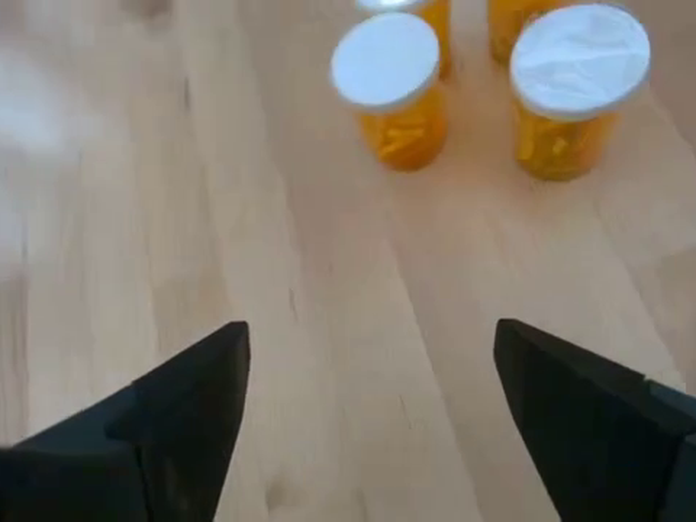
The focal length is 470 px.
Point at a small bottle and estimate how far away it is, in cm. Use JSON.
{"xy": [387, 55], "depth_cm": 19.1}
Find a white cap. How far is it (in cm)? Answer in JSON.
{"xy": [580, 52], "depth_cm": 17.0}
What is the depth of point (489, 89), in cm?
24.3
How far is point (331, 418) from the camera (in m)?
0.219
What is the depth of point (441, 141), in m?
0.236
